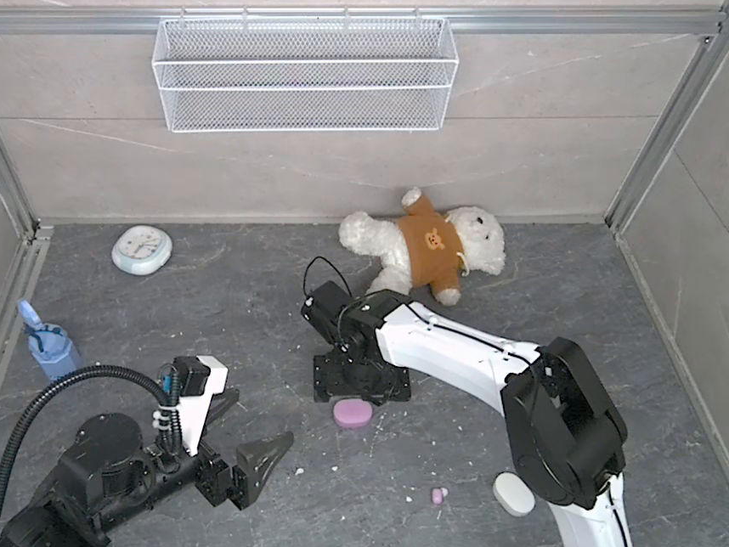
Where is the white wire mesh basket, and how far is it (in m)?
(204, 59), 0.939 m
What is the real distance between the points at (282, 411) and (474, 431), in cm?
29.8
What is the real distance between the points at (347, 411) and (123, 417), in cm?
46.4
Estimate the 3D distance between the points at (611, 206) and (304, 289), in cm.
65.6
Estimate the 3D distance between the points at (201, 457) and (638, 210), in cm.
103.4
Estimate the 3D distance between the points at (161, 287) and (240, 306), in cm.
15.3
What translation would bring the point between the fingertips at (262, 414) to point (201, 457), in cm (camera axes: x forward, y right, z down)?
-9.2, -5.4, 2.1
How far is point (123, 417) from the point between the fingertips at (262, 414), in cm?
18.5
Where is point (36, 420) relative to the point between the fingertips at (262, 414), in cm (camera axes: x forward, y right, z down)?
-20.0, -17.0, -4.0
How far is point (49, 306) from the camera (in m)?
1.111
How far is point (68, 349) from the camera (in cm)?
98.7
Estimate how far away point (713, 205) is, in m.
1.015
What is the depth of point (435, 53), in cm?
93.9
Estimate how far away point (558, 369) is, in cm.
59.1
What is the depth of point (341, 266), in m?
1.163
